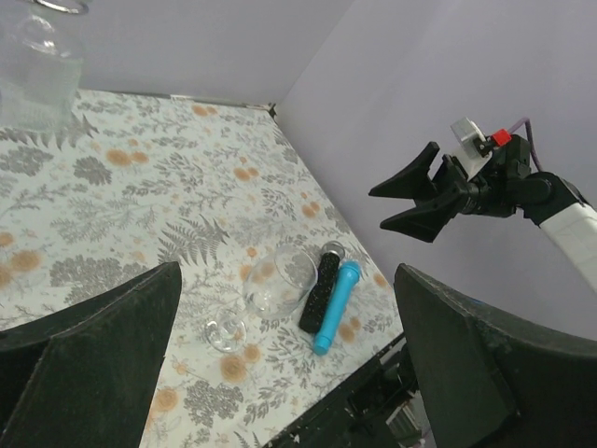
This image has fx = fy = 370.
(1) So how far away from us is point x=488, y=189 in this picture? Roughly is fine.
Solution: 20 inches.
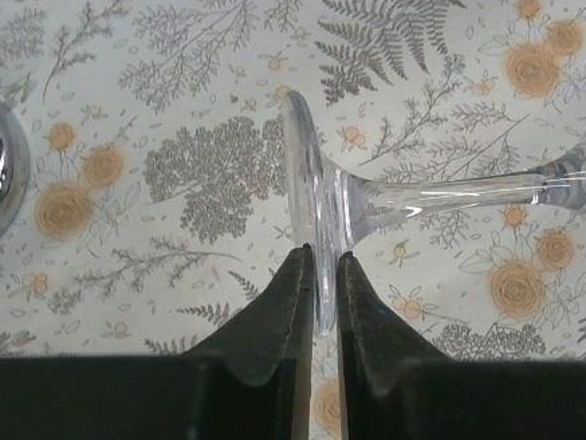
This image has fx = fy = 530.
(2) So how far away from us is point x=39, y=263 in this picture? Roughly is fine.
Solution: 15 inches.
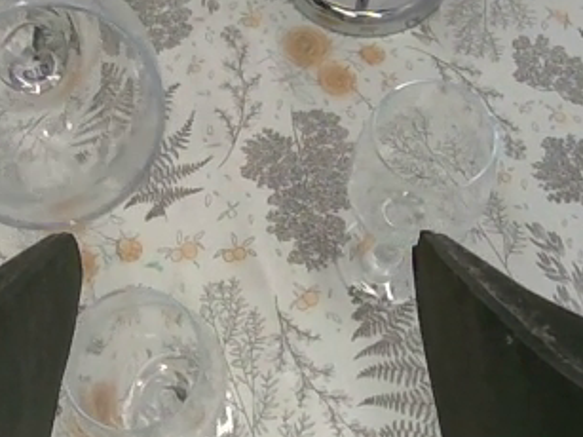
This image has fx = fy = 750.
(3) So how far away from us is point x=242, y=8 in this picture? Roughly is fine.
Solution: 25 inches.
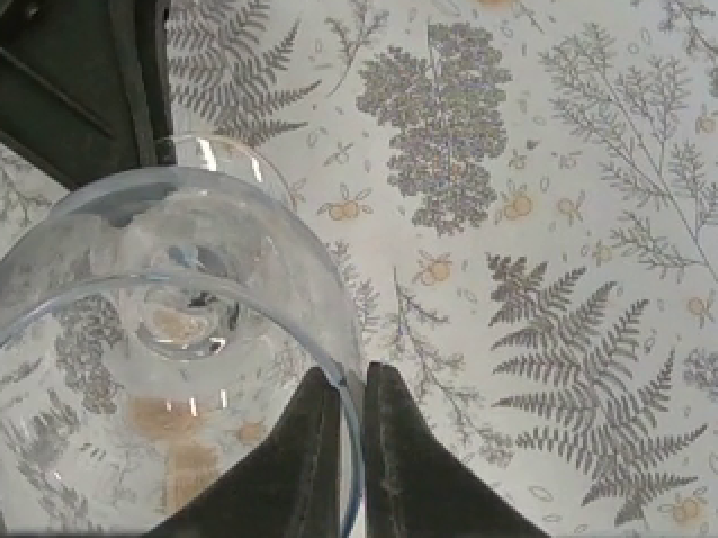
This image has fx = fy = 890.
(4) So how far away from us is point x=181, y=30 in this picture? Roughly is fine.
Solution: 21 inches.
